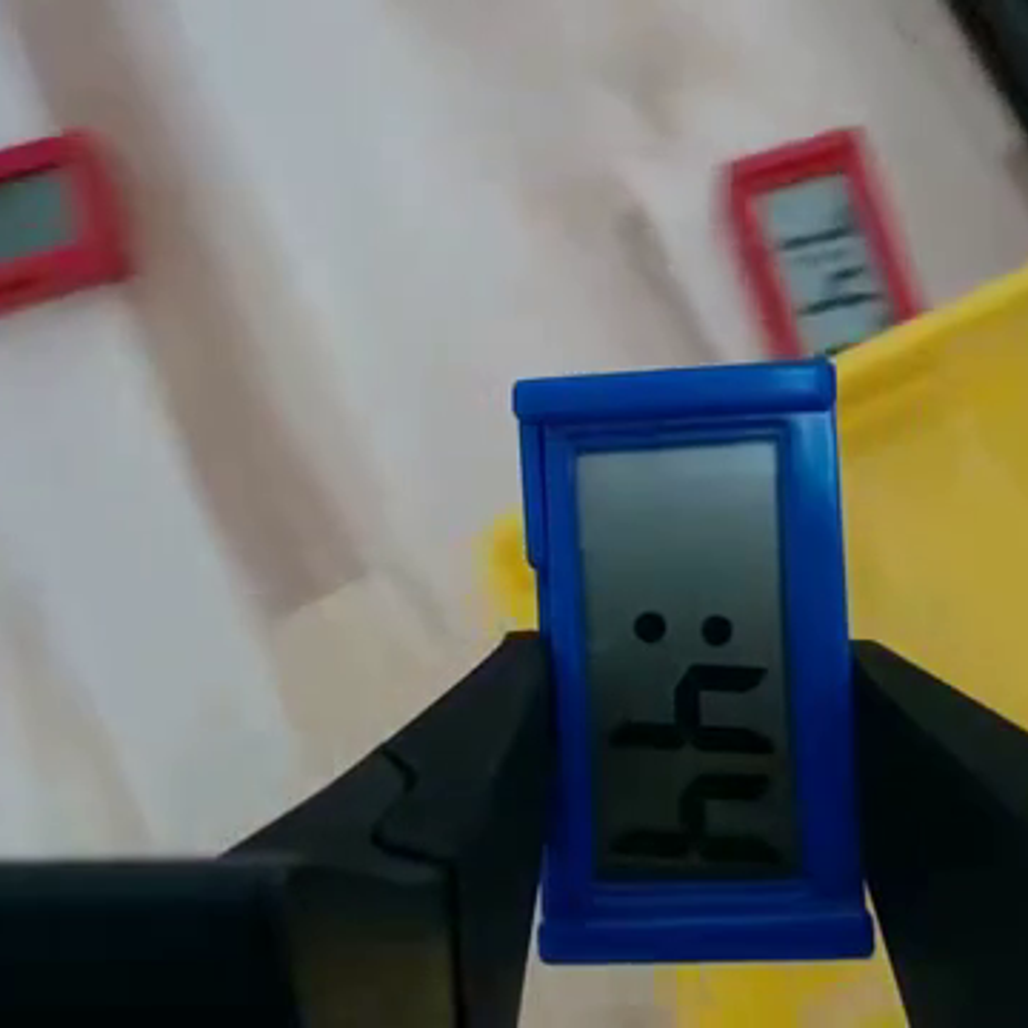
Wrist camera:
The physical width of the small blue clock comes out to 30 mm.
The estimated depth of the small blue clock from the camera is 97 mm.
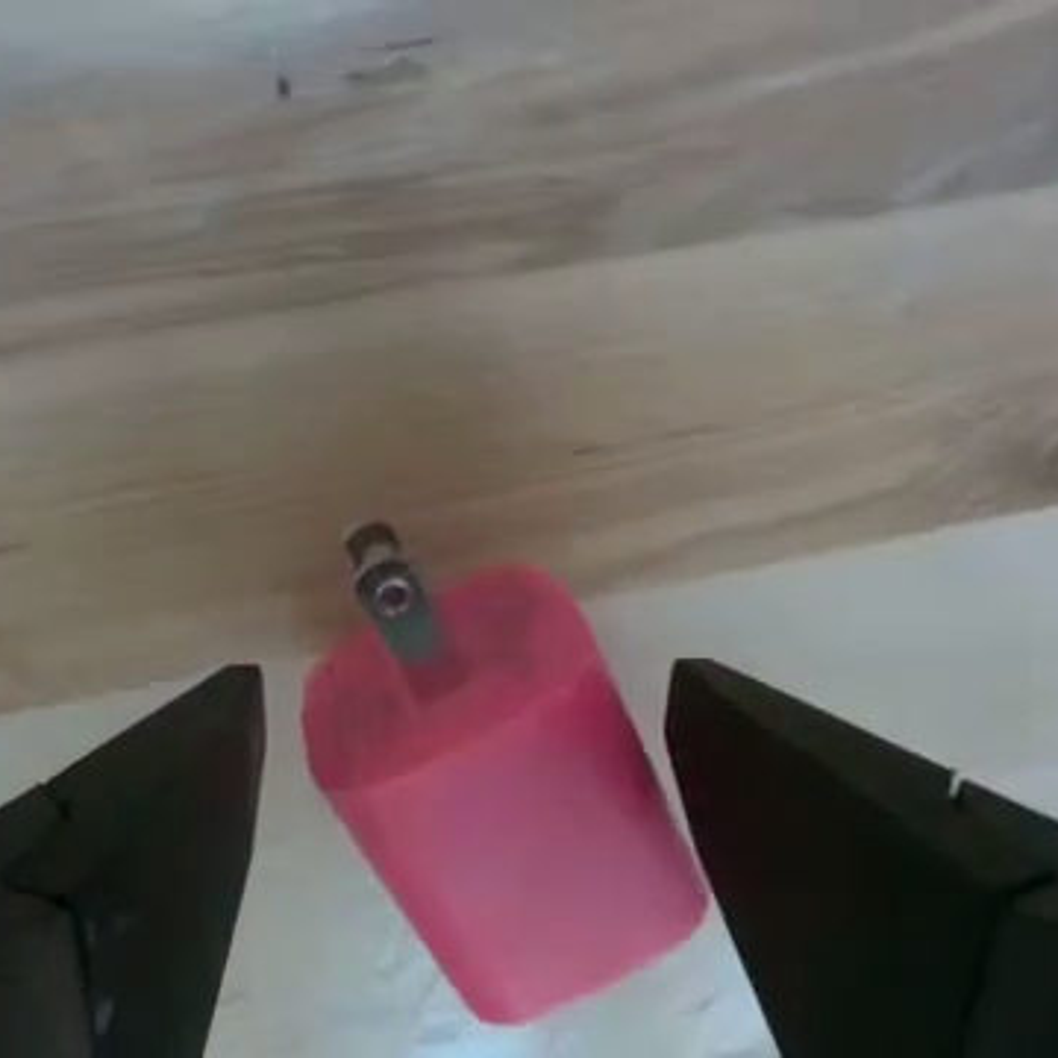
The physical width of the red plug block comes out to 31 mm.
The estimated depth of the red plug block from the camera is 96 mm.
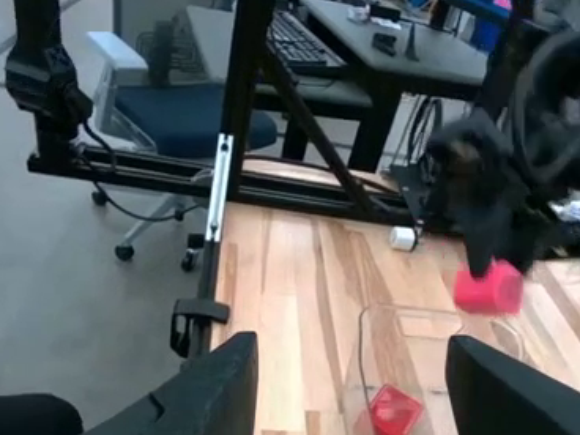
The physical width of the block at [489, 295] comes out to 36 mm.
The estimated depth of the block at [489, 295] from the camera is 395 mm.
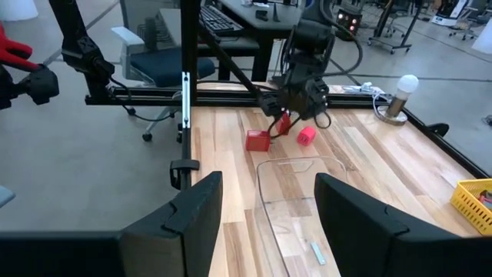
The estimated depth of the basket from the camera is 528 mm.
